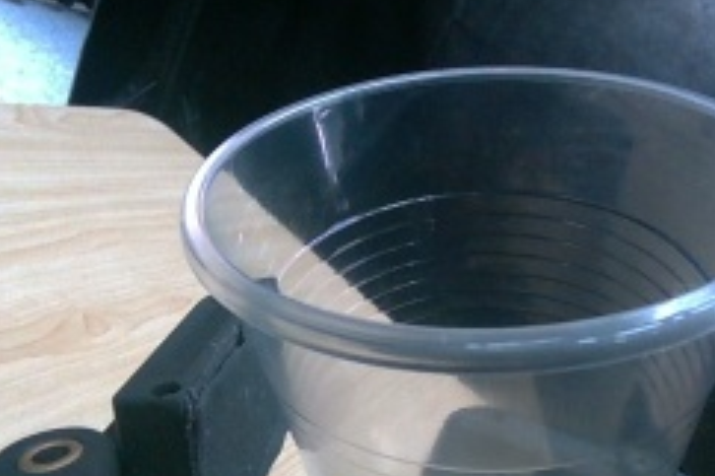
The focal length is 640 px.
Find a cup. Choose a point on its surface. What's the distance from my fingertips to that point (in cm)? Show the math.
Where the fingertips would meet: at (468, 350), depth ≈ 11.4 cm
Cup: at (494, 240), depth ≈ 12.6 cm
Forward = object depth - fingertip depth = 12.6 - 11.4 = 1.2 cm
Right of the fingertips ≈ 0.6 cm
Down from the fingertips ≈ -2.1 cm
Total distance = sqrt(forward^2 + right^2 + down^2) = sqrt(1.2^2 + 0.6^2 + (-2.1)^2) = 2.5 cm
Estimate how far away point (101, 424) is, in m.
0.25
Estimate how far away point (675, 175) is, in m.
0.09
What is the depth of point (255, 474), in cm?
9.2
